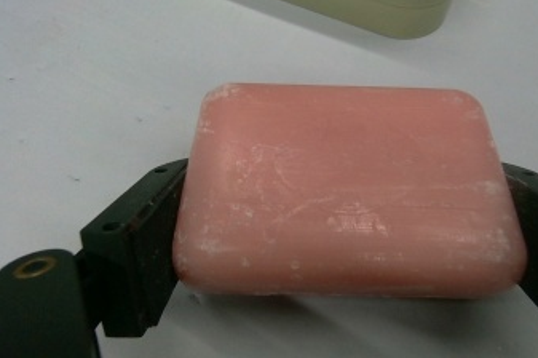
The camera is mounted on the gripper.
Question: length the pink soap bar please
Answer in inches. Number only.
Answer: 2.7

